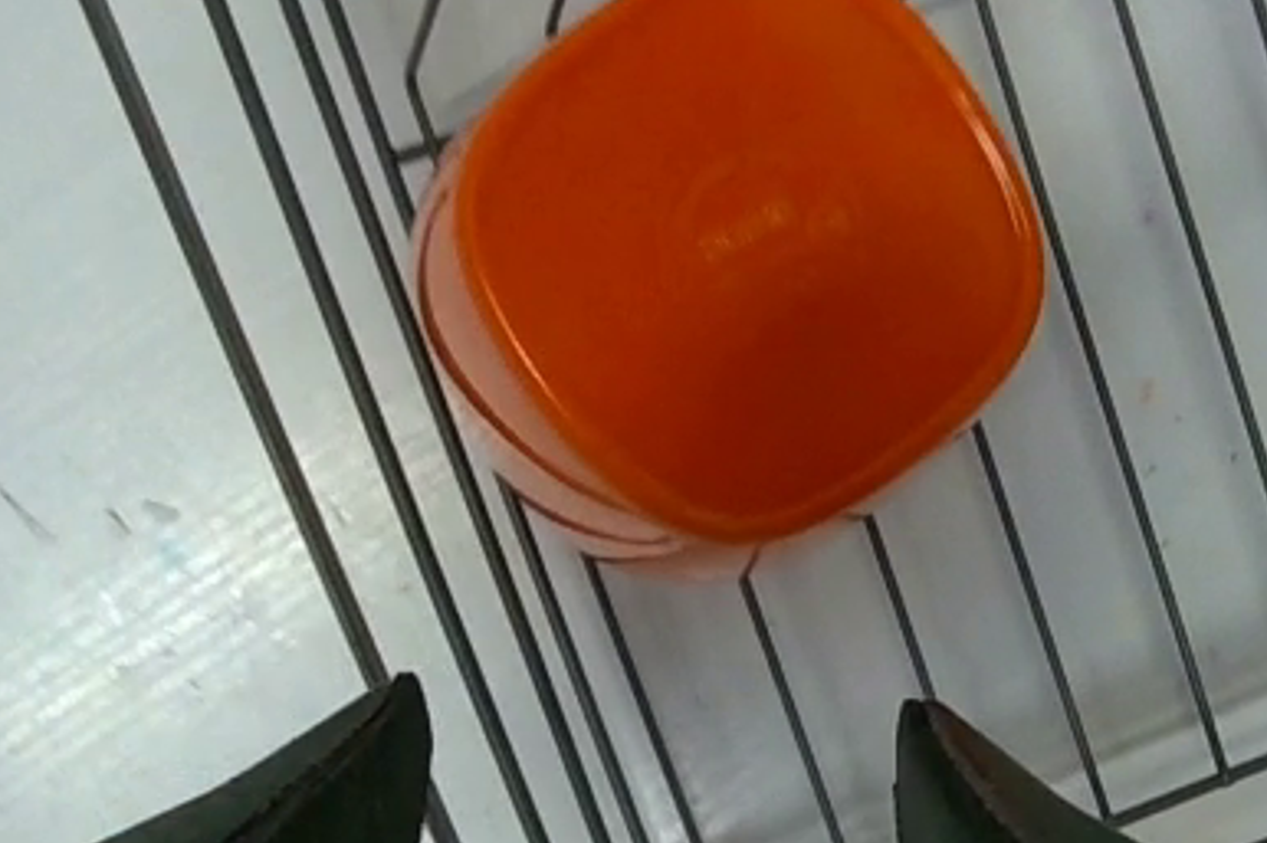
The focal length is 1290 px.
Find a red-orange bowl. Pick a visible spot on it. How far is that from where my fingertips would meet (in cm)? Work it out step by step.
Where the fingertips would meet: pixel (659, 722), depth ≈ 14.9 cm
Red-orange bowl: pixel (730, 241), depth ≈ 19.6 cm
Ahead = object depth − fingertip depth = 19.6 − 14.9 = 4.7 cm
Right of the fingertips ≈ 0.9 cm
Down from the fingertips ≈ -6.8 cm
Total distance = √(ahead² + right² + down²) = √(4.7² + 0.9² + (-6.8)²) = 8.3 cm
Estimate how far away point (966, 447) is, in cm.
30.8
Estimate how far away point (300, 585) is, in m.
0.293
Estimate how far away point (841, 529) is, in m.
0.306
